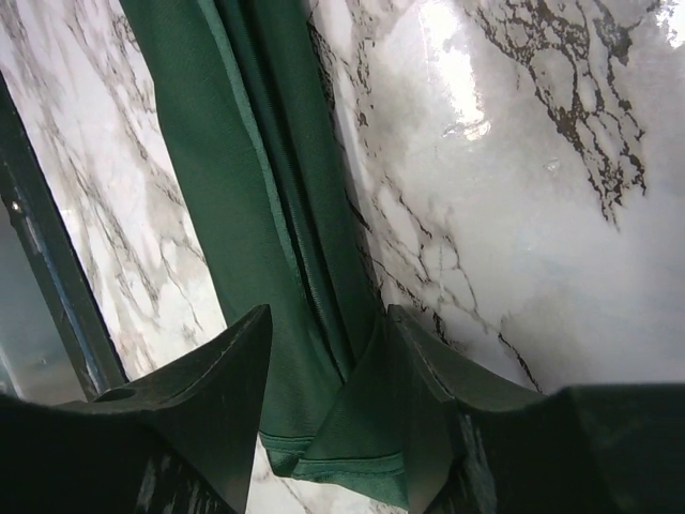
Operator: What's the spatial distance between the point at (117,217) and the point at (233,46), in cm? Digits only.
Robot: 18.9
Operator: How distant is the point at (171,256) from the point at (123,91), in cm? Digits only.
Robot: 9.3
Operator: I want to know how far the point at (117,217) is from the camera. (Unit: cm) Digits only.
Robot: 27.8
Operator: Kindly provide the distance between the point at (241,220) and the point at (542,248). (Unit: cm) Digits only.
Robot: 11.0
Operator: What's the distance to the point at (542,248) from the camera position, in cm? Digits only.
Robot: 11.4
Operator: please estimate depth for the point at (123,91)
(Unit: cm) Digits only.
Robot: 22.6
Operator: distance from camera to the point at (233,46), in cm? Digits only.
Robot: 13.5
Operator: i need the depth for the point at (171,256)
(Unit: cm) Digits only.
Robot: 24.5
